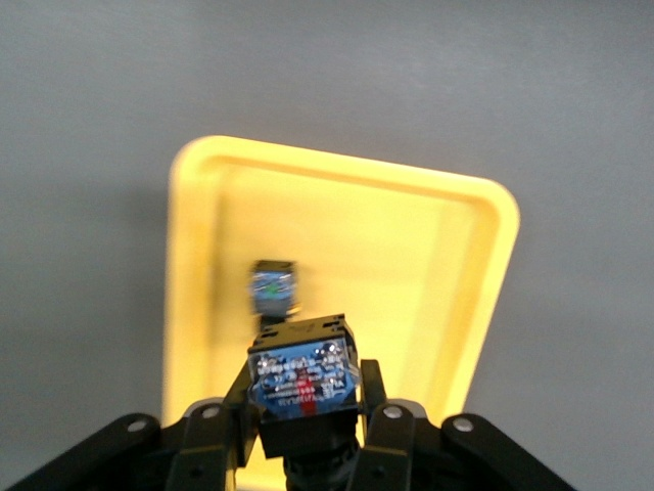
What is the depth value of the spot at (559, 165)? Approximately 318 mm.
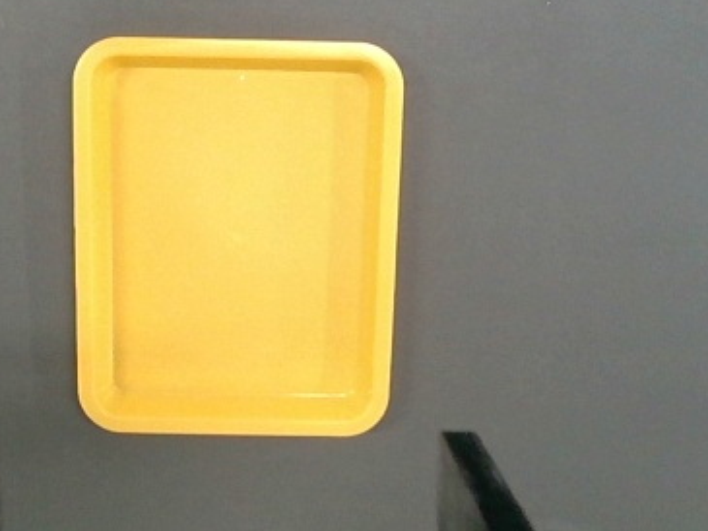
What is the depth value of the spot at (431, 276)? Approximately 674 mm.
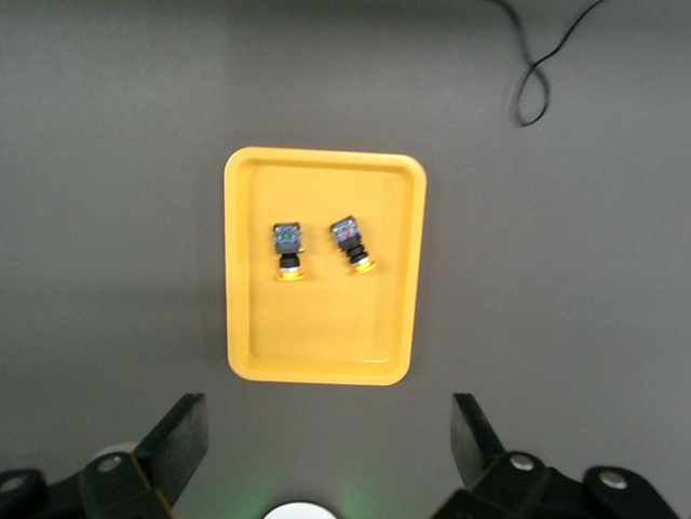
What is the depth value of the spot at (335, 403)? Approximately 663 mm.
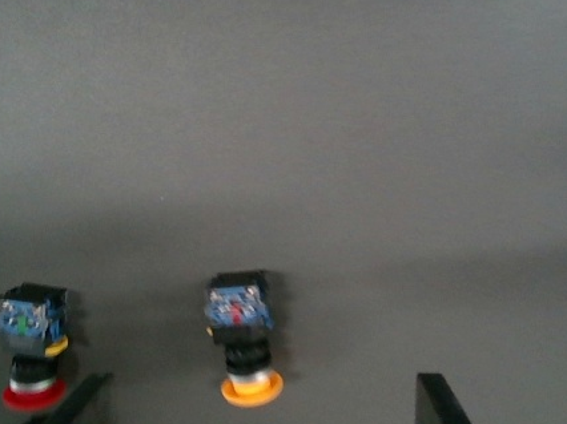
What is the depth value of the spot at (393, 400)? Approximately 346 mm.
